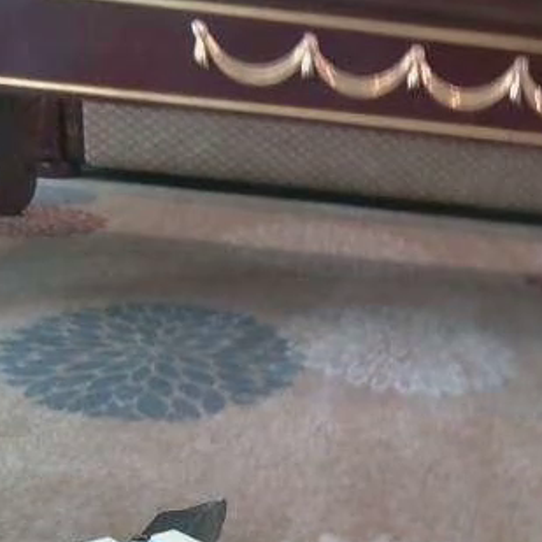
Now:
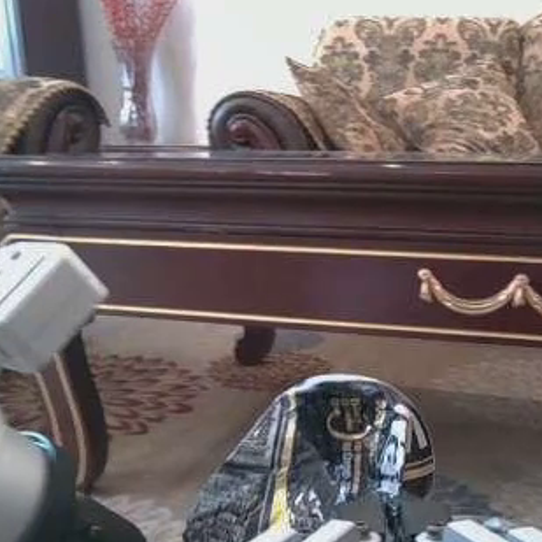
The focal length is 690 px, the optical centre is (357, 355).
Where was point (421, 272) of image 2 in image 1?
[195, 26]
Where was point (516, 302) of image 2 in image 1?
[304, 72]
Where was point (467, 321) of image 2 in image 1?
[250, 94]
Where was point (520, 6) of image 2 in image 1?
out of view
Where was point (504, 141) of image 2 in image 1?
hidden
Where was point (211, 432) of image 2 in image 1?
out of view
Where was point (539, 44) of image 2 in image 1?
out of view
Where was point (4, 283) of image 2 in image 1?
out of view
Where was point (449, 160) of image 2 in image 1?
out of view
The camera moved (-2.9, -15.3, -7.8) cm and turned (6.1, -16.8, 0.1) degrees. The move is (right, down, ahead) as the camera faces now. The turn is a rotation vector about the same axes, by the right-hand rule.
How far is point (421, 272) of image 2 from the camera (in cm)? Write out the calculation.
In image 1: (195, 26)
Lens distortion: small
Corrected for the turn = (195, 26) rotated by (-6.1, 16.8, -0.1) degrees = (402, 119)
Disparity in y = 119 − 272 = -153 px
Pixels from centre = 119 − 355 = -236 px
Depth = (focal length × move down − pixels from centre × move ahead) / disparity = (690 × (-15.3) − (-236) × (-7.8)) / (-153) = (-10557 − 1840.8) / (-153) = -12397.8 / (-153) = 81.0 cm
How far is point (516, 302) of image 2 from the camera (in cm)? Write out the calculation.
In image 1: (304, 72)
Lens distortion: small
Corrected for the turn = (304, 72) rotated by (-6.1, 16.8, -0.1) degrees = (507, 150)
Disparity in y = 150 − 302 = -152 px
Pixels from centre = 150 − 355 = -205 px
Depth = (focal length × move down − pixels from centre × move ahead) / disparity = (690 × (-15.3) − (-205) × (-7.8)) / (-152) = (-10557 − 1599) / (-152) = -12156 / (-152) = 80.0 cm
